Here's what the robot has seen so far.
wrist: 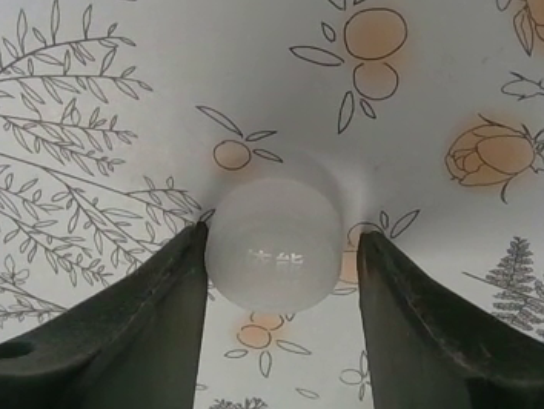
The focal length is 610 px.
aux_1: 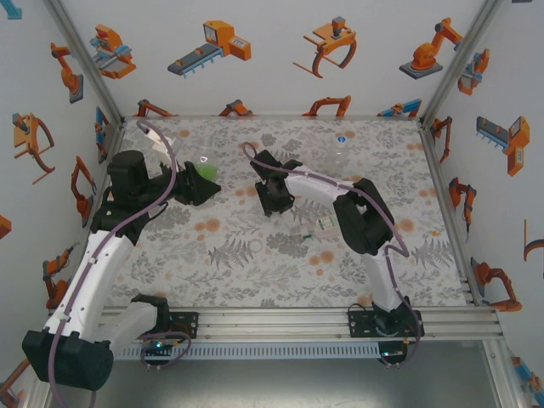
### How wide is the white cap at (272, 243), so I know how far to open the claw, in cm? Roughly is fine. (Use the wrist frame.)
3 cm

